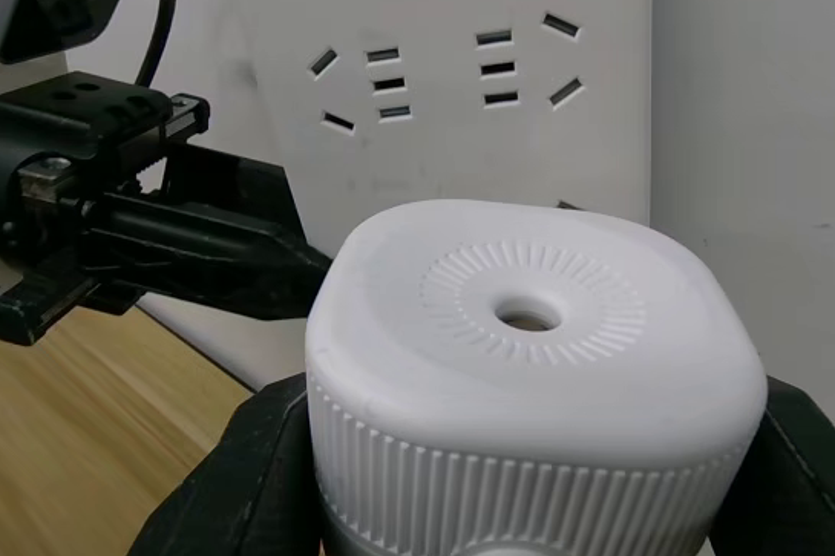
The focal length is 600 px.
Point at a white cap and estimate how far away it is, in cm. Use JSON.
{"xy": [537, 382], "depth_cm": 6.5}
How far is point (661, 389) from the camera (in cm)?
6.6
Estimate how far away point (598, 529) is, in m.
0.066
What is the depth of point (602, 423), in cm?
6.2
